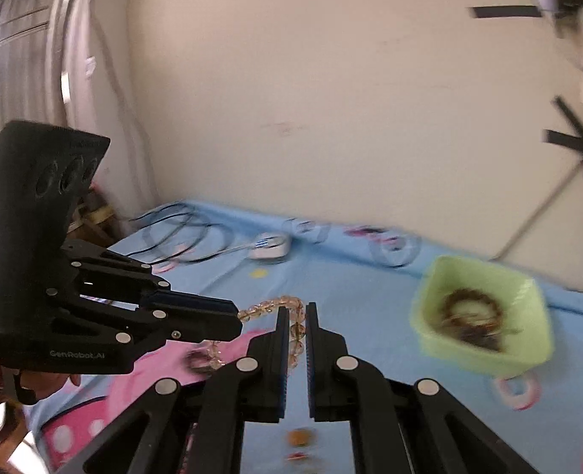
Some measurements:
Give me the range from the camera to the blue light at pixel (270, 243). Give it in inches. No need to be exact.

19 inches

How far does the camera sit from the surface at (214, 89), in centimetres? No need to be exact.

48 centimetres

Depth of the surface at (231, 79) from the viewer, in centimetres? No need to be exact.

45 centimetres

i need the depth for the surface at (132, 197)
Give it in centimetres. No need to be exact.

74 centimetres

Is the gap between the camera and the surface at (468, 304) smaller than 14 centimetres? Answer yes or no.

No

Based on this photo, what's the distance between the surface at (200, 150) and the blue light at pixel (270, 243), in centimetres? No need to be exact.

30 centimetres

